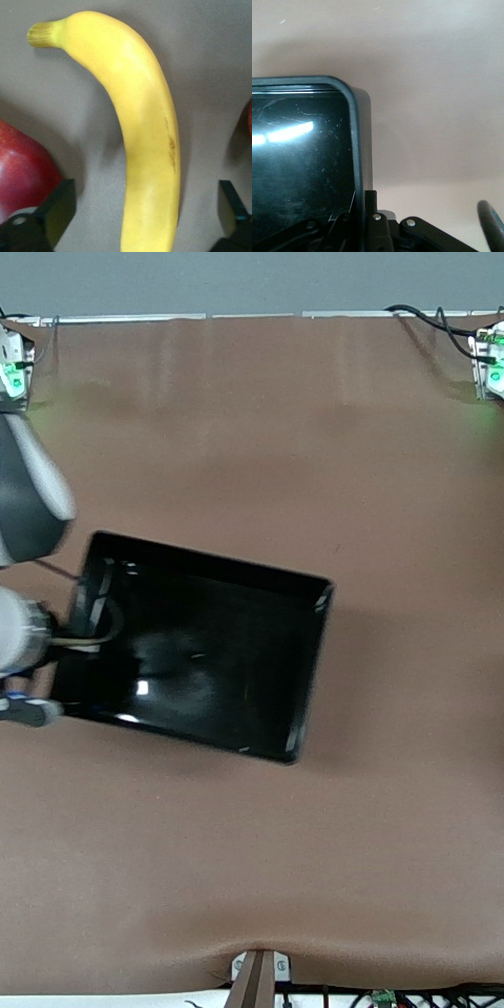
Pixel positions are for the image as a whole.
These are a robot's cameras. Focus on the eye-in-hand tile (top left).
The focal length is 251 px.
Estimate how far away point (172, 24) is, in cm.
17.6
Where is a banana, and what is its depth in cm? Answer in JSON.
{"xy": [142, 136], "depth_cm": 14.5}
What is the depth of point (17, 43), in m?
0.189
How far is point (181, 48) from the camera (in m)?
0.177
